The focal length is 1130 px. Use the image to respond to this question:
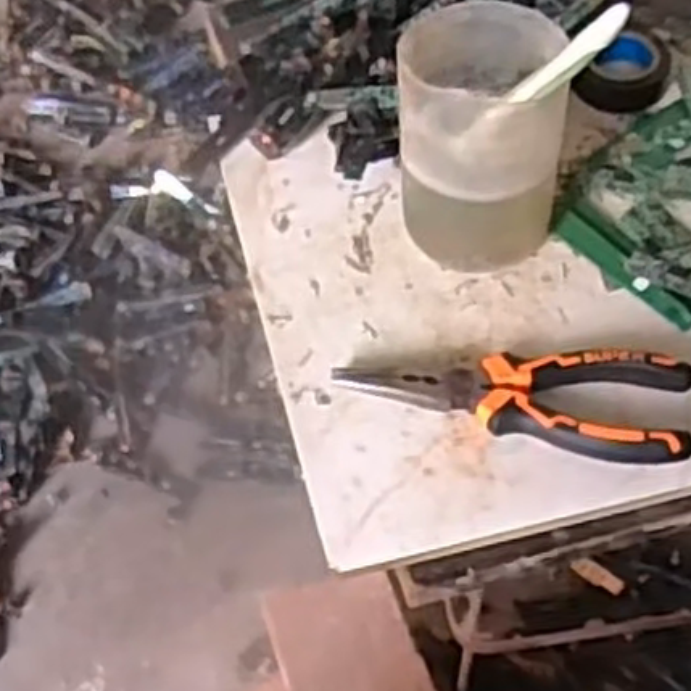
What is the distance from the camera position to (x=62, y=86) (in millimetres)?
1262

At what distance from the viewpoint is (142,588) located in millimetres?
932

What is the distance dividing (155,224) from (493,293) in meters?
0.637

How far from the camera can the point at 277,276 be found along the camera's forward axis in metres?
0.556

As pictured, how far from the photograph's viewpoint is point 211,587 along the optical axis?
3.042 feet

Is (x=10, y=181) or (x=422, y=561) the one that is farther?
(x=10, y=181)

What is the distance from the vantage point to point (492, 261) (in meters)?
0.541

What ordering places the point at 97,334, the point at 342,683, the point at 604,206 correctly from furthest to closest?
the point at 97,334 > the point at 342,683 > the point at 604,206

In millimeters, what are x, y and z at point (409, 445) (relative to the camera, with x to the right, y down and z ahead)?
(29, 45, 496)

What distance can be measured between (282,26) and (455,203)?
0.650 feet

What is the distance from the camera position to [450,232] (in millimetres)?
537

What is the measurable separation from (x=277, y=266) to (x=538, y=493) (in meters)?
0.174

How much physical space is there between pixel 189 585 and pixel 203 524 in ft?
0.195

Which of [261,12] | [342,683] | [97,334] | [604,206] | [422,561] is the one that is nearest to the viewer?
[422,561]

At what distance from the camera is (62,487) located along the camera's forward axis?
3.251 ft

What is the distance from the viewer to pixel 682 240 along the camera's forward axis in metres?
0.557

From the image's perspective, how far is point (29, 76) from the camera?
127.7 centimetres

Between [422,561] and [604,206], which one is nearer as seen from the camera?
[422,561]

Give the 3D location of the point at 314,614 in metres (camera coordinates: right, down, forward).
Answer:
(-0.023, 0.199, 0.816)

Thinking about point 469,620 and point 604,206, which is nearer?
point 604,206

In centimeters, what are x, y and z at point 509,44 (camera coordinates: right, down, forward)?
(7.5, -13.5, 52.8)

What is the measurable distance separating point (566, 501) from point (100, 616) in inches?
21.82

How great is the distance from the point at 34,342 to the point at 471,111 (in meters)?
0.662
